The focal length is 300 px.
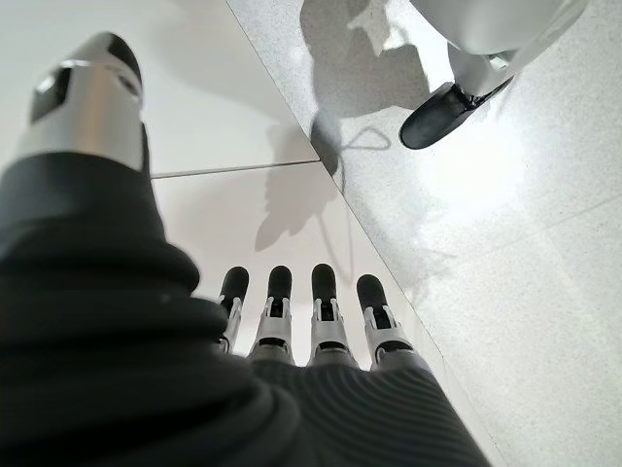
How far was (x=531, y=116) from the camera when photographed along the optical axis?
512mm

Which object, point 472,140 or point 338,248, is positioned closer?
point 338,248

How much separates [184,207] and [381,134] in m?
0.481

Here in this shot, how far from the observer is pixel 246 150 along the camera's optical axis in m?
0.297

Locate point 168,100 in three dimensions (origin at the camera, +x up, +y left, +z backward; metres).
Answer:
(0.085, 0.090, -0.229)

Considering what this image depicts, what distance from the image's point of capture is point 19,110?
0.431 feet

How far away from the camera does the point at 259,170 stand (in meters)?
0.299

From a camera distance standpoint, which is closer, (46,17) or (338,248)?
(46,17)

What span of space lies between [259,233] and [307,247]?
76 mm

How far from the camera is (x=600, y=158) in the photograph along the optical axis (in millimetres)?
499

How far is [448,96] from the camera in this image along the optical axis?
0.494 meters

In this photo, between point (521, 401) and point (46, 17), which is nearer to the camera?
point (46, 17)

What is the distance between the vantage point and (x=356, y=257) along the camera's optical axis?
0.419 m

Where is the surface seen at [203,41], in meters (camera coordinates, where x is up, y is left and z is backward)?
(0.194, 0.097, -0.349)

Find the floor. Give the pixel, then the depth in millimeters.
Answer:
[505, 243], 558 millimeters

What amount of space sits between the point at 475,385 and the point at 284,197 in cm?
60.0

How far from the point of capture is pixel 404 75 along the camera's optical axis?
21.67 inches

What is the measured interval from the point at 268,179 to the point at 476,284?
490 millimetres
